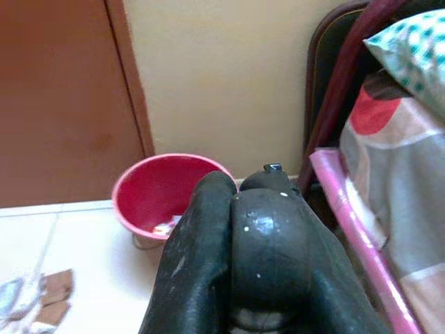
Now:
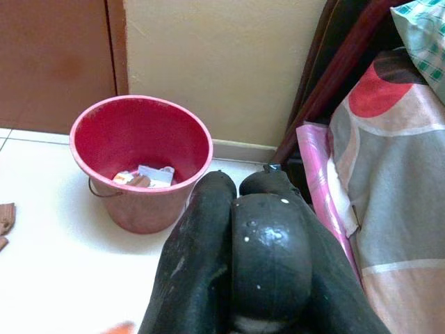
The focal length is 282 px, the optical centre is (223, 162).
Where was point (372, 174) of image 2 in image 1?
[386, 185]
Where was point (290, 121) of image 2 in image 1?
[303, 150]
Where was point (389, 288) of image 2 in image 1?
[430, 293]
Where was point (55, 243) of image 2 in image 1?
[110, 301]
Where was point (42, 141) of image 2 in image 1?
[87, 210]
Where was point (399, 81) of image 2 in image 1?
[388, 98]
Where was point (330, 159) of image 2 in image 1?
[348, 179]
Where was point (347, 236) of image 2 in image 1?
[379, 249]
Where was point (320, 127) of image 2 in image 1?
[331, 151]
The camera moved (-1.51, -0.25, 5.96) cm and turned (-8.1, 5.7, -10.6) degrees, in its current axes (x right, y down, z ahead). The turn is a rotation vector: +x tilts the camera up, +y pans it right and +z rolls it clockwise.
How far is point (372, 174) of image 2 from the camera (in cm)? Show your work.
Same point in image 1: (386, 185)
Lens distortion: small
With the camera's turn undone = (386, 185) rotated by (8.1, -5.7, 10.6) degrees = (347, 171)
Shift in x = 347 - 372 = -25 px
Pixels from centre = 347 - 223 = 124 px
Depth = (focal length * move right - pixels from centre * move ahead) / shift = (282 * (-1.51) - 124 * 5.96) / (-25) = (-425.82 - 739.04) / (-25) = -1164.86 / (-25) = 46.6 cm
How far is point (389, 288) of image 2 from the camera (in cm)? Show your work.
Same point in image 1: (430, 293)
Lens distortion: small
With the camera's turn undone = (430, 293) rotated by (8.1, -5.7, 10.6) degrees = (359, 270)
Shift in x = 359 - 389 = -30 px
Pixels from centre = 359 - 223 = 136 px
Depth = (focal length * move right - pixels from centre * move ahead) / shift = (282 * (-1.51) - 136 * 5.96) / (-30) = (-425.82 - 810.56) / (-30) = -1236.38 / (-30) = 41.2 cm
